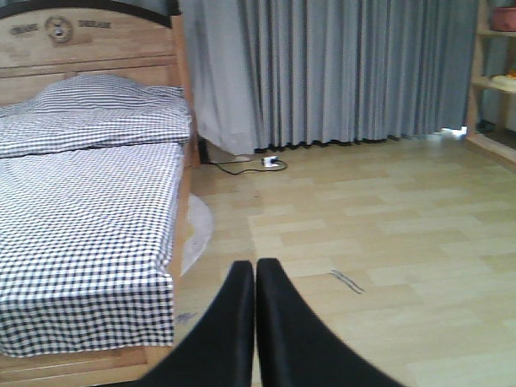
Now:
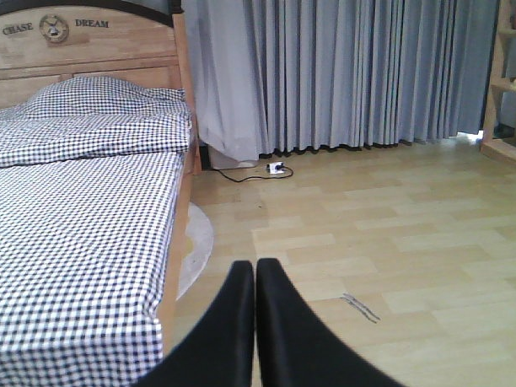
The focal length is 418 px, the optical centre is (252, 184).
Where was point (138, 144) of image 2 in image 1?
[142, 135]
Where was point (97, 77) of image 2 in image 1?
[100, 75]
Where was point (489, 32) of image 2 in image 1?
[470, 33]
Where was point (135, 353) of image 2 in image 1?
[150, 301]
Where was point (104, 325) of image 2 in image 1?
[123, 278]
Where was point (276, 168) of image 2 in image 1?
[270, 161]
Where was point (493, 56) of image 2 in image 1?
[474, 55]
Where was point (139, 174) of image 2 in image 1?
[144, 161]
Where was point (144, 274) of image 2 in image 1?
[155, 239]
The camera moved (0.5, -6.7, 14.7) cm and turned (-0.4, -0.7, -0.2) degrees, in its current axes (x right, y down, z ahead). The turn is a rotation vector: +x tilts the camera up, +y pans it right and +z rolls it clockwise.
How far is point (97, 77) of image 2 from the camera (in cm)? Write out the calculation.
Match in image 1: (100, 75)
Lens distortion: small
Corrected for the turn = (100, 75) rotated by (0.4, 0.7, 0.2) degrees = (106, 72)
Parallax in x = 106 - 97 = 9 px, too small to triangulate
Depth by eye ~ 246.6 cm
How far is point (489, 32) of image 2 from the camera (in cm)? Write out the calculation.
Match in image 1: (470, 33)
Lens distortion: small
Corrected for the turn = (470, 33) rotated by (0.4, 0.7, 0.2) degrees = (478, 29)
Parallax in x = 478 - 489 = -11 px
Pixels from centre = 478 - 252 = 226 px
Depth = (focal length * move right - pixels from centre * move ahead) / parallax = (418 * 0.5 - 226 * 14.7) / (-11) = (209 - 3322.2) / (-11) = -3113.2 / (-11) = 283.0 cm
